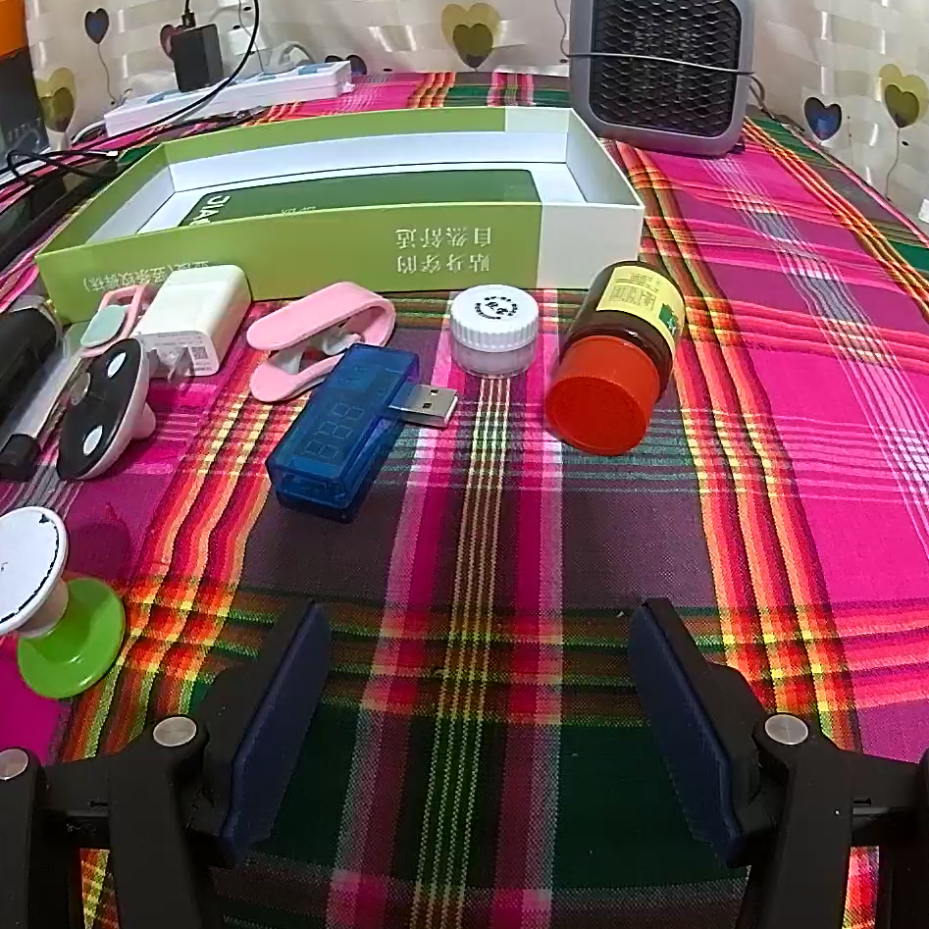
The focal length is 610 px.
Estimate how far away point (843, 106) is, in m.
0.473
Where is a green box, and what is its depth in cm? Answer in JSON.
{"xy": [312, 232], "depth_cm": 19.5}
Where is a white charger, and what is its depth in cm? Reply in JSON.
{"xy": [197, 307], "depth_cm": 18.2}
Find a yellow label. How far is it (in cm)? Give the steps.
Pixel: (634, 289)
Endpoints: (609, 280), (682, 323)
Span in the image = √((682 - 609)² + (323 - 280)²) = 85 px
Actual span ≈ 2.4 cm
Distance = focal length × actual span / span in the image = 610 × 2.4 / 85 = 17.2 cm
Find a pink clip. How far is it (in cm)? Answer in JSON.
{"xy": [339, 316], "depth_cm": 17.1}
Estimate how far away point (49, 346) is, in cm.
18.7
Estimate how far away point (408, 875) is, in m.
0.090
